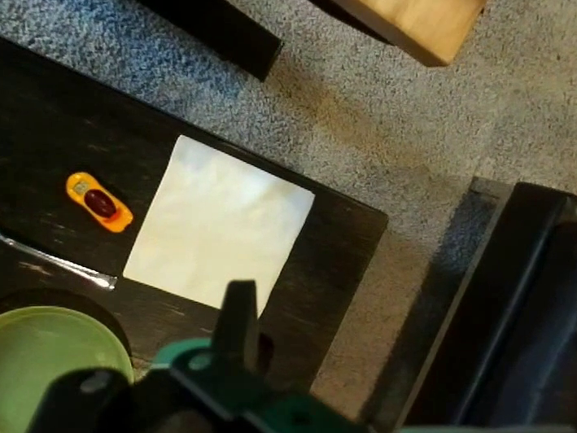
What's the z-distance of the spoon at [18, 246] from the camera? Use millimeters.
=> about 622mm
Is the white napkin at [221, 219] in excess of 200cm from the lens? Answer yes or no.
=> no
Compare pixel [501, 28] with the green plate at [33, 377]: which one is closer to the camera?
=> the green plate at [33, 377]
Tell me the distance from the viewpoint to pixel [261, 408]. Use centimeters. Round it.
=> about 9cm
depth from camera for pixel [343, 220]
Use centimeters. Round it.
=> about 70cm
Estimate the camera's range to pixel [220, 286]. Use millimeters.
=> about 678mm
